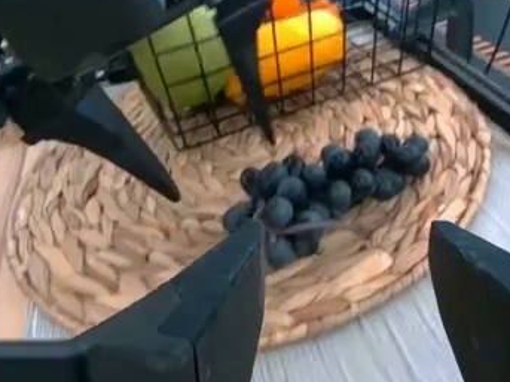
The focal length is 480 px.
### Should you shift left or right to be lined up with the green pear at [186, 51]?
Left.

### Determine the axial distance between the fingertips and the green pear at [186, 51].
247 mm.

